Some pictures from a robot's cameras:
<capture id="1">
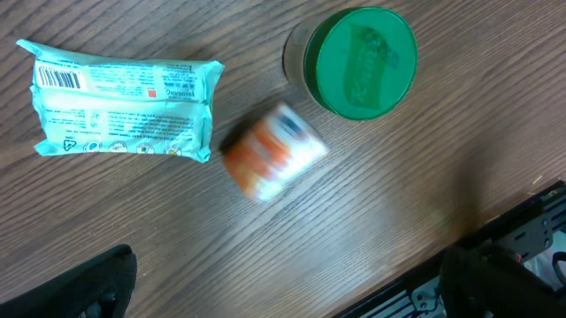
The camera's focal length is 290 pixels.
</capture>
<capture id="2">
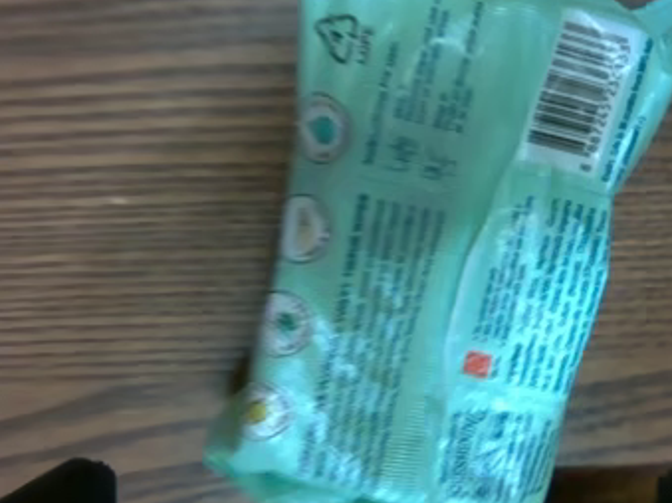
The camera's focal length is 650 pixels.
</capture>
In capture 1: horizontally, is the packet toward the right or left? left
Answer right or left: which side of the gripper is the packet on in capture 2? right
